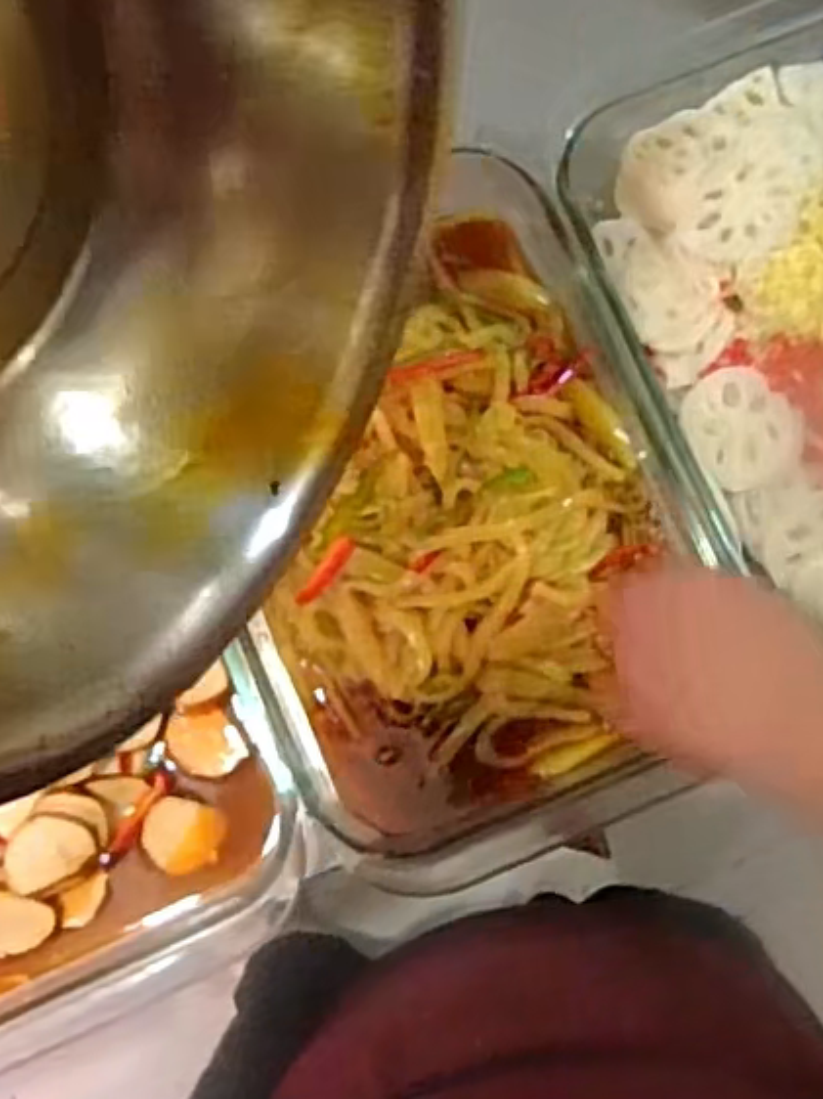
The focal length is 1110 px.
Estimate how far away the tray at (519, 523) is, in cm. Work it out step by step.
Opposite edges: (465, 145), (465, 887)
Actual size ≈ 39.2 cm
Size in the image = 887 - 145 = 742 px
Distance from the camera = focal length * actual size / size in the image = 1110 * 39.2 / 742 = 58.6 cm
